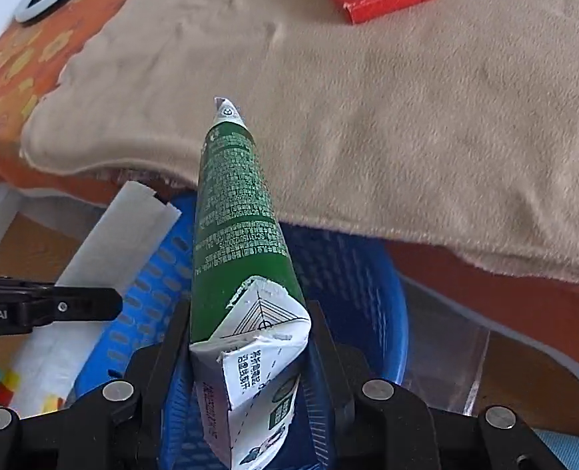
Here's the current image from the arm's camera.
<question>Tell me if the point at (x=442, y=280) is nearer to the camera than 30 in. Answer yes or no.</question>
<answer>yes</answer>
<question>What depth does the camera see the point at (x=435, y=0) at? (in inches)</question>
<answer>around 10.2 in</answer>
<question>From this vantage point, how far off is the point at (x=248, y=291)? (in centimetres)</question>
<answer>around 10.0 cm</answer>
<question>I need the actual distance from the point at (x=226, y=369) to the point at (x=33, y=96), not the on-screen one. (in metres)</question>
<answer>around 0.468 m</answer>
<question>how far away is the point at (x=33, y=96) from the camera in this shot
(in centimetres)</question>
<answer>around 40.0 cm</answer>
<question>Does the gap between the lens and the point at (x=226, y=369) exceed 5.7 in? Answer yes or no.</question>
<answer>no</answer>
